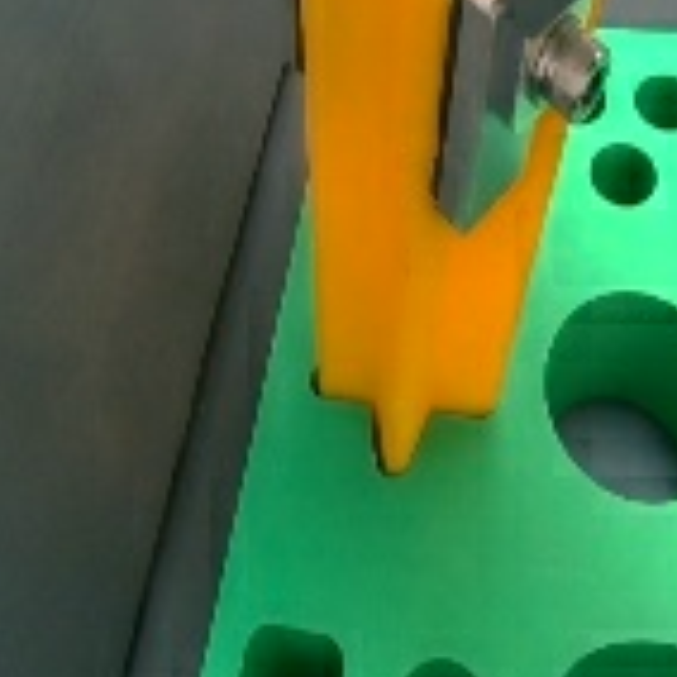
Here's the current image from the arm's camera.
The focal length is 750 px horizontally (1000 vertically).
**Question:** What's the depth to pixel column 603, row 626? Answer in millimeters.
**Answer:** ~191 millimeters

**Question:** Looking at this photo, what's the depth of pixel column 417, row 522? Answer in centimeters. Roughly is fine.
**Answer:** ~21 centimeters

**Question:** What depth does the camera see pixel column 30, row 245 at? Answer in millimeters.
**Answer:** ~254 millimeters

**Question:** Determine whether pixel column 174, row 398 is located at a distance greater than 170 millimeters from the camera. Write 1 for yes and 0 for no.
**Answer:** 1

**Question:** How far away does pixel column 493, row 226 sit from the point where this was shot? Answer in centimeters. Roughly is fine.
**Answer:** ~16 centimeters

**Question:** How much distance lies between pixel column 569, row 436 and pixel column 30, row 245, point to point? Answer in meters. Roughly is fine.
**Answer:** ~0.19 meters

